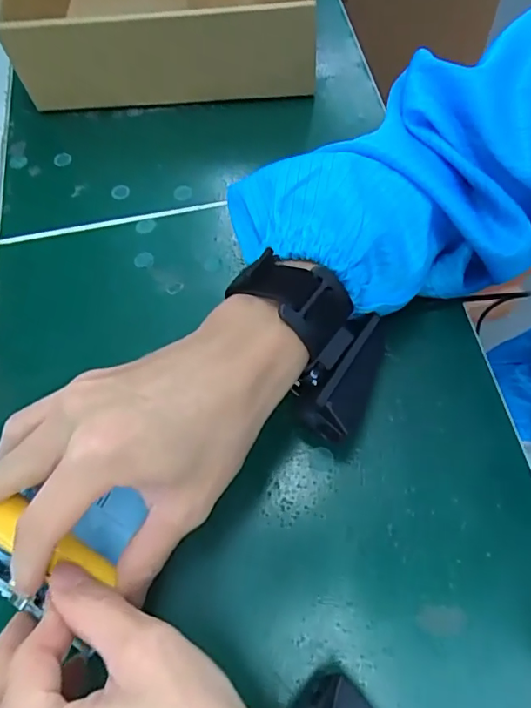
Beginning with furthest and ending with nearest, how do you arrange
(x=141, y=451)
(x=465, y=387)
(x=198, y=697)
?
1. (x=465, y=387)
2. (x=141, y=451)
3. (x=198, y=697)

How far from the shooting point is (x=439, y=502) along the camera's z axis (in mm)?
282

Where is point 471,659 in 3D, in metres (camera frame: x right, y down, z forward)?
(0.096, 0.141, 0.257)

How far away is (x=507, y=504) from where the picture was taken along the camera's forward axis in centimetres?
28.3

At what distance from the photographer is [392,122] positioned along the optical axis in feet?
0.913

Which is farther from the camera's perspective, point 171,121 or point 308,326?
point 171,121

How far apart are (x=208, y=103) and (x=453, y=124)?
0.218 metres

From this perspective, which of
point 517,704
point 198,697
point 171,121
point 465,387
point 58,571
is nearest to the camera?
point 198,697

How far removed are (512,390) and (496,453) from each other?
102mm

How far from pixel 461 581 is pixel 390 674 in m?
0.055

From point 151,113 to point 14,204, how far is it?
12.7 centimetres

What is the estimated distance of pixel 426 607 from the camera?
0.266 m

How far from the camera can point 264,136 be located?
1.366 feet

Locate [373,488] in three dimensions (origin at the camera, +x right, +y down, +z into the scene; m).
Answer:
(0.058, 0.071, 0.289)

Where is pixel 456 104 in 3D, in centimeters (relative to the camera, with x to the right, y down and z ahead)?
(9.9, -12.9, 26.4)

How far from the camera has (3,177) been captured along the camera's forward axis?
391 mm

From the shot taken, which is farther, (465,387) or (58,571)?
(465,387)

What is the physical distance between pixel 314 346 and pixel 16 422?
140mm

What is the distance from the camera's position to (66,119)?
0.411 meters

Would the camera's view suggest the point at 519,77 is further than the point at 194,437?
Yes

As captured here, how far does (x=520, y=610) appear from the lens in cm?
26.3

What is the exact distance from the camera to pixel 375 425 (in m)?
0.303

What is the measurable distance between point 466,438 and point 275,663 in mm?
151
